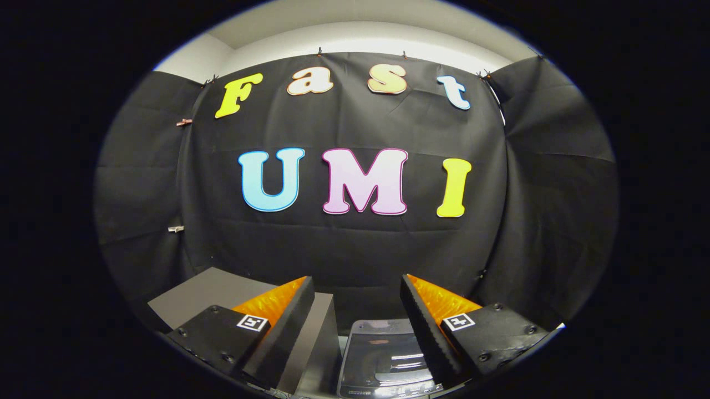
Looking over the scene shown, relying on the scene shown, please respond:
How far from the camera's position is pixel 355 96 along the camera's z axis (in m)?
0.696

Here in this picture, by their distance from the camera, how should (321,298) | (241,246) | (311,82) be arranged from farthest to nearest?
(241,246) → (311,82) → (321,298)

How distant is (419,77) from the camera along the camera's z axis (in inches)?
26.17

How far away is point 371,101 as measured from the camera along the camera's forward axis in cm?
70.1

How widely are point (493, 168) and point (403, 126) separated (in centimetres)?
52.1

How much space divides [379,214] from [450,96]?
2.626 feet

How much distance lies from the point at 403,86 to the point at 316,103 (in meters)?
0.438

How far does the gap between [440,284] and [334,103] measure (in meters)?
1.139

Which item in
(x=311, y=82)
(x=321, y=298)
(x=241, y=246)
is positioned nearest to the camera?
(x=321, y=298)

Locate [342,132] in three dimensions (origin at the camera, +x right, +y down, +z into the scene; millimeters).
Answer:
(-70, -369, 725)

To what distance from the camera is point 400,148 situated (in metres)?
0.732

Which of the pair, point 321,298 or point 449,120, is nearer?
point 321,298

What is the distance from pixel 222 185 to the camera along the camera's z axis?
2.407 ft

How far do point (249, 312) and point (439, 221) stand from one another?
2.680 feet

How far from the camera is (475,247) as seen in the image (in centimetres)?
77.9

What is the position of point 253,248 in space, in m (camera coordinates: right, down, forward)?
(-0.525, 0.238, 0.782)

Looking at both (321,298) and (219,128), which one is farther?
(219,128)

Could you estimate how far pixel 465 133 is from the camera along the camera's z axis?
28.07 inches

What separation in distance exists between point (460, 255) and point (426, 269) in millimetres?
195

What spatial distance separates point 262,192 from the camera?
747mm

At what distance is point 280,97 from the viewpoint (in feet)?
2.244

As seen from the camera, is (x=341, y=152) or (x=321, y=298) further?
(x=341, y=152)

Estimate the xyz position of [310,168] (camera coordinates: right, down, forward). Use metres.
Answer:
(-0.207, -0.191, 0.744)
